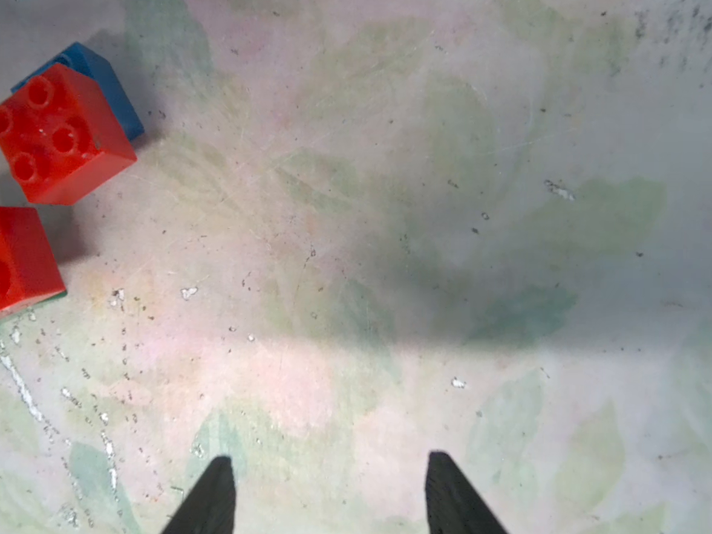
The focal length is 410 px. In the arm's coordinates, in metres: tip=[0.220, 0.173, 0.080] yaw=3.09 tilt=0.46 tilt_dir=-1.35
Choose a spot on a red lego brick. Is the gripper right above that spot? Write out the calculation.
Red lego brick: at (55, 127)
Where the gripper would land: (342, 364)
Gap right in the image ≈ -0.088 m
Gap up in the image ≈ 0.081 m
Image right, in the arm's axes = (cos(yaw), sin(yaw)) = (cos(3.09), sin(3.09)) = (-0.999, 0.052)
Image up, in the arm's axes = (-sin(yaw), cos(yaw)) = (-0.052, -0.999)
Move = gap right × image right + gap up × image up = -0.088 × (-0.999, 0.052) + 0.081 × (-0.052, -0.999) = (0.084, -0.085) m
Target = tip + move = (0.220, 0.173) + (0.084, -0.085) = (0.304, 0.088) m
Distance to move = √(0.084² + (-0.085)²) = 0.120 m
Lined up (within 0.02 m)? 0.120 ≥ 0.02, so no
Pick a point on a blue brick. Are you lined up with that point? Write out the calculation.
Blue brick: at (127, 120)
Where the gripper would land: (342, 364)
Gap right in the image ≈ -0.086 m
Gap up in the image ≈ 0.090 m
Image right, in the arm's axes = (cos(yaw), sin(yaw)) = (cos(3.09), sin(3.09)) = (-0.999, 0.052)
Image up, in the arm's axes = (-sin(yaw), cos(yaw)) = (-0.052, -0.999)
Move = gap right × image right + gap up × image up = -0.086 × (-0.999, 0.052) + 0.090 × (-0.052, -0.999) = (0.081, -0.094) m
Target = tip + move = (0.220, 0.173) + (0.081, -0.094) = (0.301, 0.079) m
Distance to move = √(0.081² + (-0.094)²) = 0.124 m
Lined up (within 0.02 m)? 0.124 ≥ 0.02, so no
